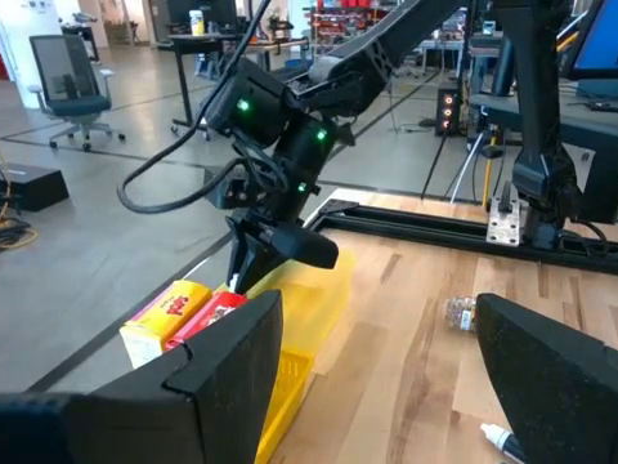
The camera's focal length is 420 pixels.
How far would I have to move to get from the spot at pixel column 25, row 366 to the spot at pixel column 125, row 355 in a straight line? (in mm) about 373 millimeters
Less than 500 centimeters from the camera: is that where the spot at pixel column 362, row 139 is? yes
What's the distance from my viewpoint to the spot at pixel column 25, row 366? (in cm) about 169.5 centimeters
